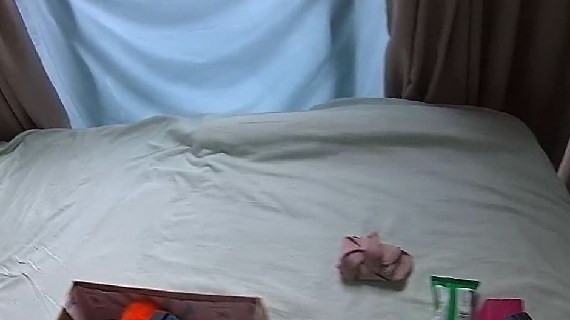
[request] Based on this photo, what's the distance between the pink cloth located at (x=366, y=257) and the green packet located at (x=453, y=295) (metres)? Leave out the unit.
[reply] 0.141
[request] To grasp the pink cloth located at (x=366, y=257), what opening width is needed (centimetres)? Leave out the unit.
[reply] 7.4
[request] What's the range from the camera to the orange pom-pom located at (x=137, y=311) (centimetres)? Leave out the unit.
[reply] 44.0
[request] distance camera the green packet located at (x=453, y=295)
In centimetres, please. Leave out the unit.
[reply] 49.6
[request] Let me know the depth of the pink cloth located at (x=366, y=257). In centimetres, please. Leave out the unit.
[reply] 54.9
